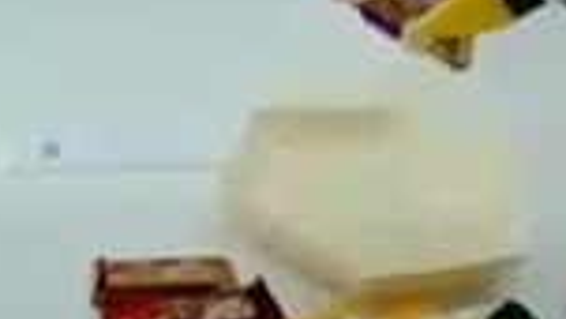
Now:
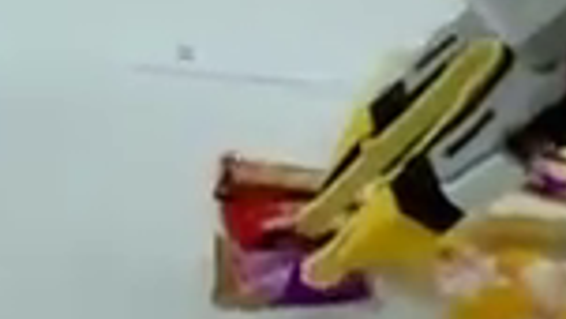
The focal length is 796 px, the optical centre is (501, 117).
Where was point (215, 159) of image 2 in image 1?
[89, 265]
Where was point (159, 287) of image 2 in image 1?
out of view
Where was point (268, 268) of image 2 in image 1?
out of view
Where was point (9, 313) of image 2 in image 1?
out of view
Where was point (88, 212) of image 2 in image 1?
out of view
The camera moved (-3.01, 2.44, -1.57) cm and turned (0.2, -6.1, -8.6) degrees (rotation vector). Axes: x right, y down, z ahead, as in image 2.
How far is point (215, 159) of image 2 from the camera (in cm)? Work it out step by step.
Match in image 1: (89, 265)
Lens distortion: too large to triangulate
Estimated depth: about 44.5 cm
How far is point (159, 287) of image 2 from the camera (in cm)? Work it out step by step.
Match in image 1: out of view, so can't triangulate
Estimated depth: about 34.4 cm
